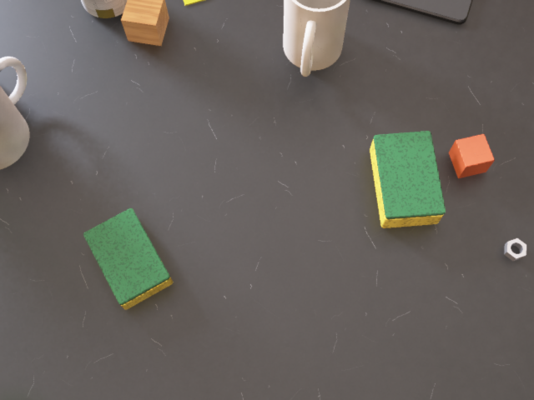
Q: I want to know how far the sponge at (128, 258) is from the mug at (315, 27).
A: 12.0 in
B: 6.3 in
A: A
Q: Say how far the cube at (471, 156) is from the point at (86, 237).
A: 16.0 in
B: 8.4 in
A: A
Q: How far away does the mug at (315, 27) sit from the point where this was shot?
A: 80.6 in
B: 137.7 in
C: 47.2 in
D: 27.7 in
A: D
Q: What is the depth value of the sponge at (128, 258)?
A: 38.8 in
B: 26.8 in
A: B
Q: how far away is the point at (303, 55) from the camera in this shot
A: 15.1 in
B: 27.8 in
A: B
